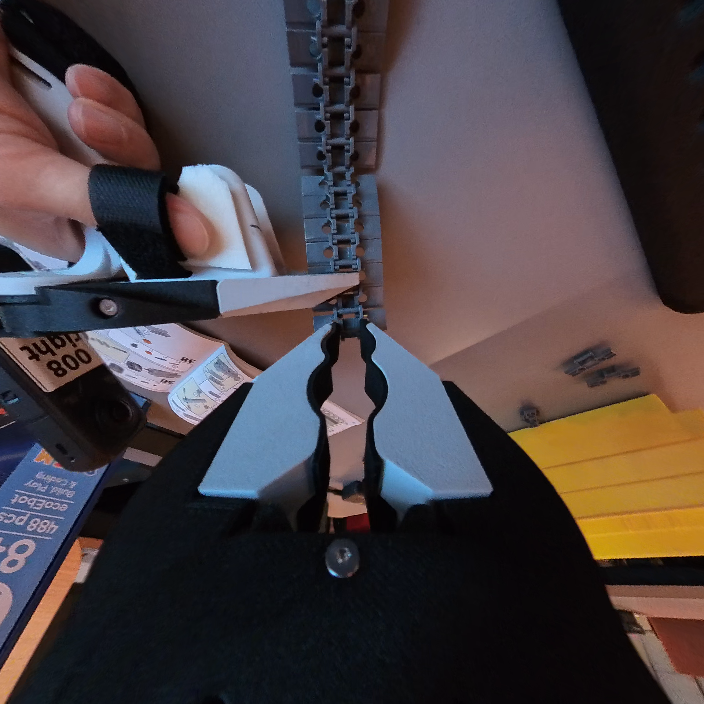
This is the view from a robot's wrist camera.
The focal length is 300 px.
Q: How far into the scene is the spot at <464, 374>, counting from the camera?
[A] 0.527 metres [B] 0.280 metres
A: [B] 0.280 metres
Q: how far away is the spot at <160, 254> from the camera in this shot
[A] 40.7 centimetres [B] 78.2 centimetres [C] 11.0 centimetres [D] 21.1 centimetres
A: [C] 11.0 centimetres
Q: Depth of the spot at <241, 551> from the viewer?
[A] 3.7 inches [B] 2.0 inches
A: [B] 2.0 inches
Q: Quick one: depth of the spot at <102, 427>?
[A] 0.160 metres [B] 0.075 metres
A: [A] 0.160 metres
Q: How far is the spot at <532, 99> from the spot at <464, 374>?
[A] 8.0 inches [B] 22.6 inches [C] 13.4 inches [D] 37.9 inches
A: [A] 8.0 inches
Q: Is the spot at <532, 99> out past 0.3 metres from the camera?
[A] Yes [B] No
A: [B] No
